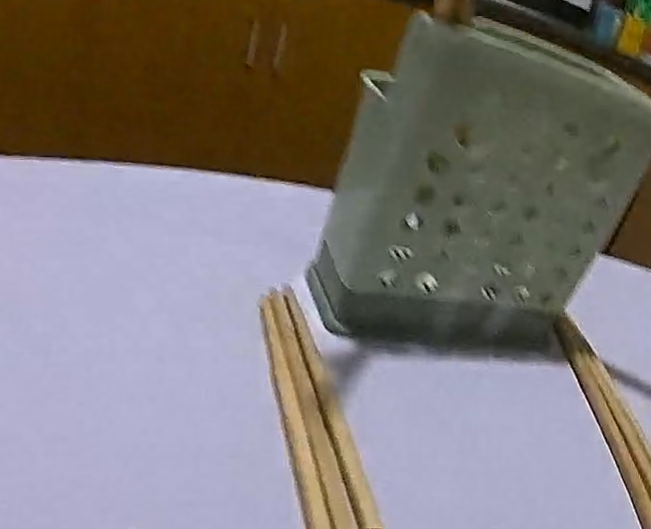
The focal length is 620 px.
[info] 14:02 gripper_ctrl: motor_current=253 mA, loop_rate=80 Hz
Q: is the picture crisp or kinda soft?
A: kinda soft and a bit blurry
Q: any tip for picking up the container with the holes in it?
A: grip it gently by the sides and keep it upright
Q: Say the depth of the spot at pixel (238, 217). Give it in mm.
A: 348 millimeters
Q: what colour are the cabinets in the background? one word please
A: brown
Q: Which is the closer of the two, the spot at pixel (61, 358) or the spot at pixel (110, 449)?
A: the spot at pixel (110, 449)
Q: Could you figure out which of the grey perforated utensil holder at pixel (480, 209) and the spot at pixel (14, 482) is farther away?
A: the grey perforated utensil holder at pixel (480, 209)
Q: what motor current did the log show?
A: 253 mA
